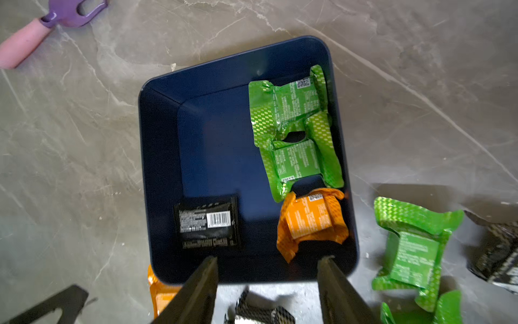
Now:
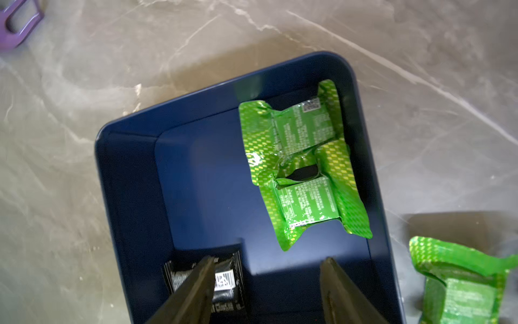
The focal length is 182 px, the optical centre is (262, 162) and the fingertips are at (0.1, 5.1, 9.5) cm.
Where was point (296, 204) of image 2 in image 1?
[287, 162]
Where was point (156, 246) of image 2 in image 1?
[171, 192]
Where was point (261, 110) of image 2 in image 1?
[265, 87]
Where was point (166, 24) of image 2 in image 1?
[202, 20]
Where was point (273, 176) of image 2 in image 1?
[271, 140]
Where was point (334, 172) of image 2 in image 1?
[318, 136]
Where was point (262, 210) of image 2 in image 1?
[260, 167]
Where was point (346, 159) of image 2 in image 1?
[326, 126]
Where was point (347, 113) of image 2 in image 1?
[329, 92]
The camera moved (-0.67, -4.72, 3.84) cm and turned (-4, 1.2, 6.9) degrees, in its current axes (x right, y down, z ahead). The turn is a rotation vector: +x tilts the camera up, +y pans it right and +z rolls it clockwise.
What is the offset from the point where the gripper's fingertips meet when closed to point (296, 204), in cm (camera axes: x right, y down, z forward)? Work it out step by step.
Match in image 1: (287, 162)
Lens distortion: small
With the camera's turn undone = (287, 162) rotated by (4, -1.2, -6.9) degrees = (282, 147)
Shift in y = 147 − 204 = -57 px
Pixels from centre = 147 − 162 = -15 px
Depth = (focal length × move down − pixels from centre × move ahead) ÷ shift = (182 × (-4.72) − (-15) × 3.84) ÷ (-57) = (-859.04 − (-57.6)) ÷ (-57) = -801.44 ÷ (-57) = 14.1 cm
Right of the camera ≈ 2.6 cm
Down from the camera ≈ 3.0 cm
From the fingertips = (right, down, depth) − fingertips = (2.6, 3.0, 14.1) − (0.1, 5.1, 9.5) = (2.5, -2.1, 4.6) cm
Between the fingers? no
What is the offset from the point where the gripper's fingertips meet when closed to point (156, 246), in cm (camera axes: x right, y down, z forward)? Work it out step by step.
Match in image 1: (171, 192)
Lens distortion: small
With the camera's turn undone = (171, 192) rotated by (4, -1.2, -6.9) degrees = (171, 190)
Shift in y = 190 − 246 = -56 px
Pixels from centre = 190 − 162 = 28 px
Depth = (focal length × move down − pixels from centre × move ahead) ÷ shift = (182 × (-4.72) − 28 × 3.84) ÷ (-56) = (-859.04 − 107.52) ÷ (-56) = -966.56 ÷ (-56) = 17.3 cm
Right of the camera ≈ -10.2 cm
Down from the camera ≈ 7.5 cm
From the fingertips = (right, down, depth) − fingertips = (-10.2, 7.5, 17.3) − (0.1, 5.1, 9.5) = (-10.3, 2.4, 7.8) cm
Between the fingers? no
